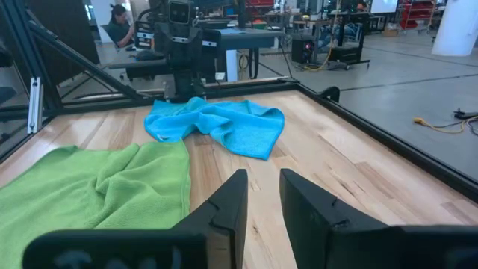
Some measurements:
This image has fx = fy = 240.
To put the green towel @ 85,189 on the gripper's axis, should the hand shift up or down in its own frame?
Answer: Down
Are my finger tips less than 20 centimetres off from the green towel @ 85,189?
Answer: No
